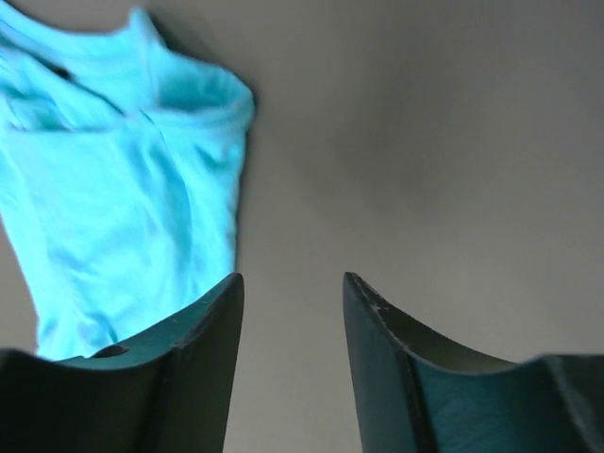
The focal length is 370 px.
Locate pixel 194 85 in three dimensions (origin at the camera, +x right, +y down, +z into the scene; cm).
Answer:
(-5.0, -6.8, 17.3)

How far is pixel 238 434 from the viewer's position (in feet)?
0.942

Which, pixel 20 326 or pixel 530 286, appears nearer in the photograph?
pixel 530 286

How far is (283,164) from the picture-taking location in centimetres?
18.4

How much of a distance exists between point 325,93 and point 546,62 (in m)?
0.083

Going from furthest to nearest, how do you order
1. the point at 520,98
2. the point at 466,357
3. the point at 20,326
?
the point at 20,326 → the point at 520,98 → the point at 466,357

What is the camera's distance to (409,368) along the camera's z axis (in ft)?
0.207

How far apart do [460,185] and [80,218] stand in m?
0.249

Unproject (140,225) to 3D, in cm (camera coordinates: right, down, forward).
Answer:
(-10.4, -0.3, 23.8)

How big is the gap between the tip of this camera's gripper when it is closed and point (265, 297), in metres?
0.078

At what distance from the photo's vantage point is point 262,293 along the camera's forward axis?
0.726 ft

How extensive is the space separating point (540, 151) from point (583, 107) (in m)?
0.019

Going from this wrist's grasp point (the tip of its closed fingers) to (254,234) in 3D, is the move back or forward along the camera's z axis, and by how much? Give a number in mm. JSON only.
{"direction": "forward", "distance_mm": 59}

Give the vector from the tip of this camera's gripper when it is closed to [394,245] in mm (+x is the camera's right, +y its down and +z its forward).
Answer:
(48, -12, 26)

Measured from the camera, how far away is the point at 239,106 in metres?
0.167

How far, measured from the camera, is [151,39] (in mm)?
178

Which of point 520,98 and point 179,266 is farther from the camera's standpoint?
point 179,266

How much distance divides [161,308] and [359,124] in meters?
0.185

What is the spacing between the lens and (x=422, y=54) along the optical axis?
5.57 inches

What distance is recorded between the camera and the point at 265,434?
0.894 ft

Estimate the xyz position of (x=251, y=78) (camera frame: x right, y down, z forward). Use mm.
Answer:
(-24, -71, 175)

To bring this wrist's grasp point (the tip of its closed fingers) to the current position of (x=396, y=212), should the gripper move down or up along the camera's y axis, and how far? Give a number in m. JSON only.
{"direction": "up", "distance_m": 0.028}

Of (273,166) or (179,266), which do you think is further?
(179,266)

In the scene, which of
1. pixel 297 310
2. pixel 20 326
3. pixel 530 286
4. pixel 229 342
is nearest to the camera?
pixel 229 342

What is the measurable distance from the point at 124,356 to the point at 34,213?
27.8 cm

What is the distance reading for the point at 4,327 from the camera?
1.315ft

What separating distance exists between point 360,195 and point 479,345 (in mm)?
92
